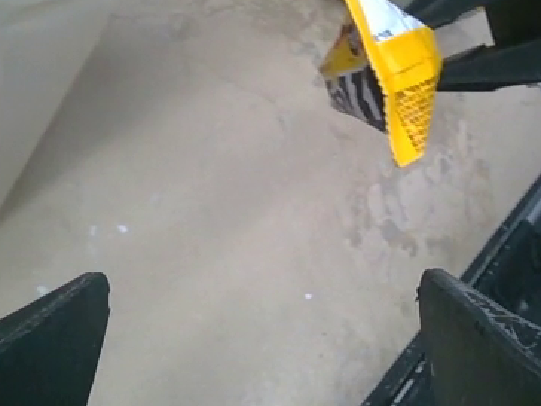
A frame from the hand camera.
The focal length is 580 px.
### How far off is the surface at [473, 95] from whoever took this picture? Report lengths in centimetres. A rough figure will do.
About 71 centimetres.

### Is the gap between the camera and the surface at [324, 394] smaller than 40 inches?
Yes.

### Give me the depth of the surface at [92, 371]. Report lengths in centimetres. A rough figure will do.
About 14 centimetres.

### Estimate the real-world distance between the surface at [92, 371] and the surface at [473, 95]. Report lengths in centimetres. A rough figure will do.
About 67 centimetres.

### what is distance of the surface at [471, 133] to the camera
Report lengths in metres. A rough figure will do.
About 0.69 metres.

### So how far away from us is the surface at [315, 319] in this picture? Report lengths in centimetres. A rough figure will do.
About 49 centimetres.

